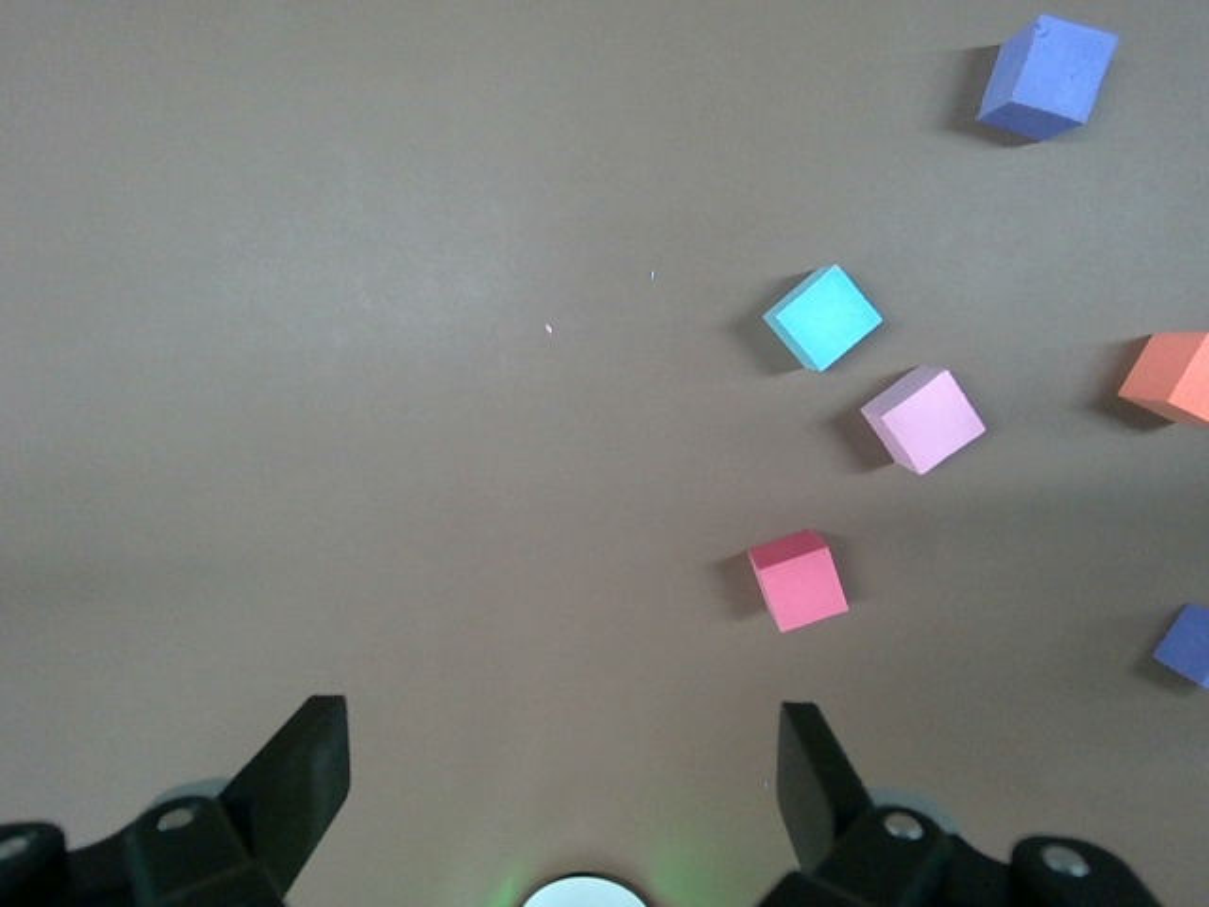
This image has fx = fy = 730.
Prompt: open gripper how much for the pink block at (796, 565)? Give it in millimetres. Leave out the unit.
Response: 62

